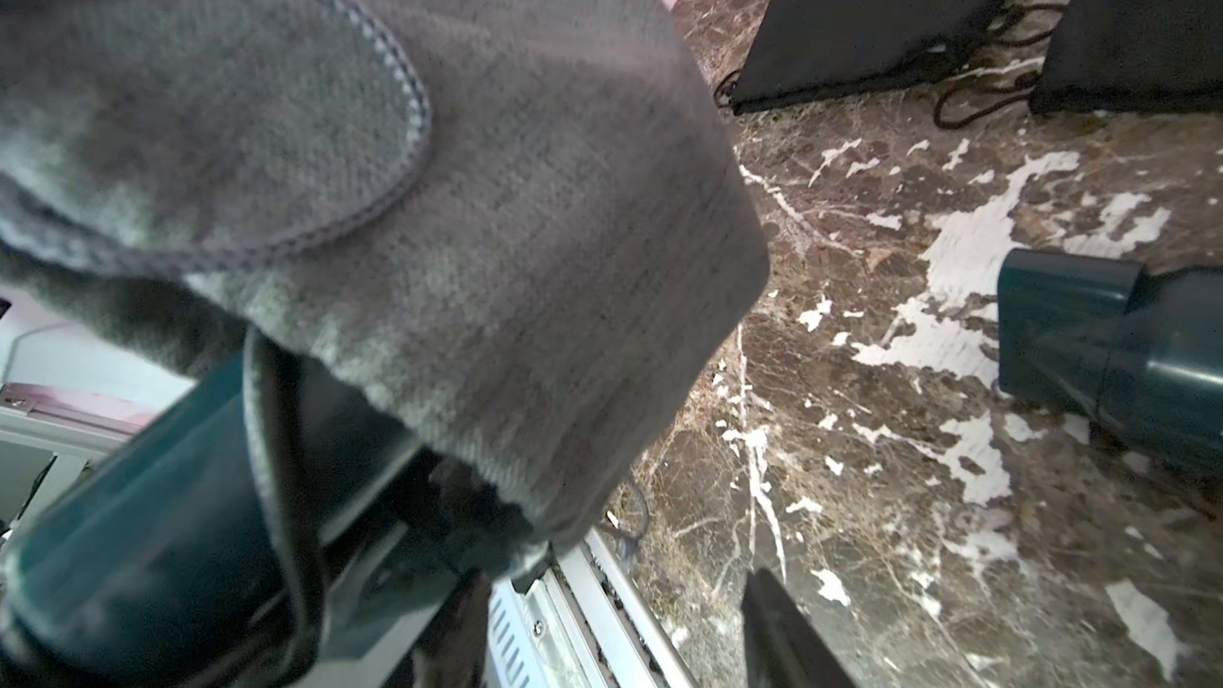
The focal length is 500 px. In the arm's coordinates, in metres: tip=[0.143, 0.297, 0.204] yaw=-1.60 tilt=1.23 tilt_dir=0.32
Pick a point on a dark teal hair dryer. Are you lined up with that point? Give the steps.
Dark teal hair dryer: at (1185, 357)
Going straight down, the gripper lands at: (946, 654)
Error right in the image ≈ 0.108 m
Error up in the image ≈ 0.067 m
Image right, in the arm's axes = (cos(yaw), sin(yaw)) = (cos(-1.60), sin(-1.60)) = (-0.029, -1.000)
Image up, in the arm's axes = (-sin(yaw), cos(yaw)) = (1.000, -0.029)
Move = error right × image right + error up × image up = 0.108 × (-0.029, -1.000) + 0.067 × (1.000, -0.029) = (0.064, -0.110) m
New position = tip + move = (0.143, 0.297) + (0.064, -0.110) = (0.207, 0.187) m
Length of the move = √(0.064² + (-0.110)²) = 0.127 m
Lined up (within 0.02 m)? 0.127 ≥ 0.02, so no
